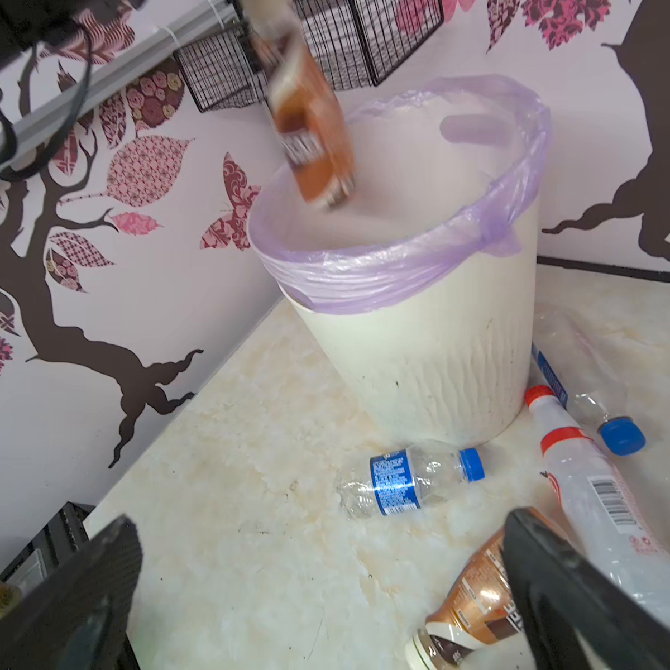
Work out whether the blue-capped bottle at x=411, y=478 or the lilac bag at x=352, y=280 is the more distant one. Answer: The blue-capped bottle.
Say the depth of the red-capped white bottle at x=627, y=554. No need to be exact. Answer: 282 millimetres.
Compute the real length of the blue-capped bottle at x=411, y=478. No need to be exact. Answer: 151 millimetres.
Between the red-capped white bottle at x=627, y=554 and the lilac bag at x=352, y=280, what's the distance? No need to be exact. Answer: 285 millimetres.
